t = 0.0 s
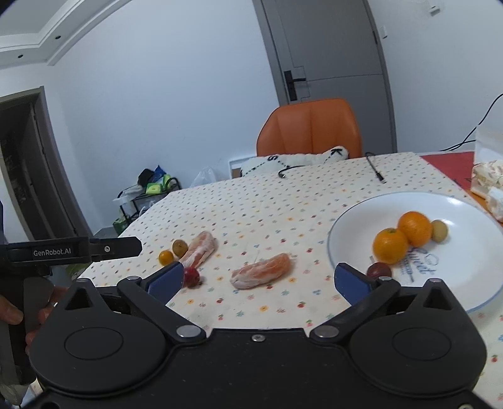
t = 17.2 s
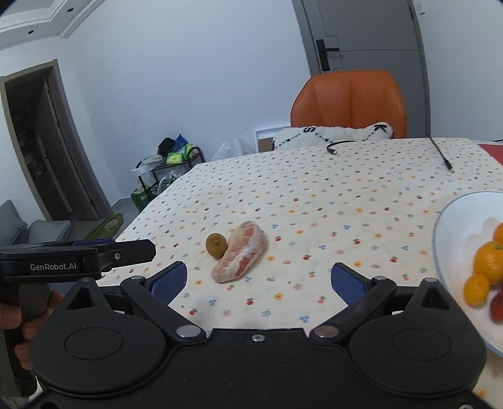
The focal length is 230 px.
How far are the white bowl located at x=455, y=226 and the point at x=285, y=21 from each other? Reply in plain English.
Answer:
They're about 170.4 centimetres apart.
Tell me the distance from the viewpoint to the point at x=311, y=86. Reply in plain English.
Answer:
I'd estimate 87.6 centimetres.
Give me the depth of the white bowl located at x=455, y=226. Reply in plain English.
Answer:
About 16.8 centimetres.
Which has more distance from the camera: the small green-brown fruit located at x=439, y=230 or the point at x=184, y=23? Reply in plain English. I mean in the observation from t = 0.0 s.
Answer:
That's the point at x=184, y=23.
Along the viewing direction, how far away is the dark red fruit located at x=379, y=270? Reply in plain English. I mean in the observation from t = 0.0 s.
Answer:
The depth is 18.8 centimetres.
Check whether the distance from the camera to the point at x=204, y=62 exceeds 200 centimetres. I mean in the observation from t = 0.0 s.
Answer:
No
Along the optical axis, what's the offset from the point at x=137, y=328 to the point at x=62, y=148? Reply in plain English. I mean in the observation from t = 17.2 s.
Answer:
That's about 197.7 centimetres.
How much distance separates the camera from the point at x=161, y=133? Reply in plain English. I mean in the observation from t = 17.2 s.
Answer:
About 194.6 centimetres.
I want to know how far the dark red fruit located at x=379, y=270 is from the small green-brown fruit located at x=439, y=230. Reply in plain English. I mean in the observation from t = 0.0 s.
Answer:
About 10.2 centimetres.
